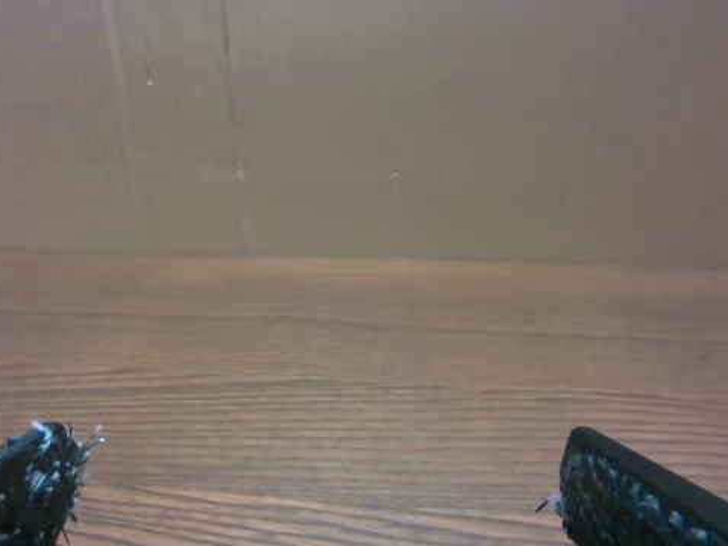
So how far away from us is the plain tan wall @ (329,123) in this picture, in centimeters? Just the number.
57.2
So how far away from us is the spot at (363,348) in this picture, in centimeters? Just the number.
45.2
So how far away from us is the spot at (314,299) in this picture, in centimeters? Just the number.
53.2
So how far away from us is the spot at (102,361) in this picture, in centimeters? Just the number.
42.4
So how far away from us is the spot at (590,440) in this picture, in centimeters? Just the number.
9.0
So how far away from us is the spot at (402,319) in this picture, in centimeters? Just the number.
49.8
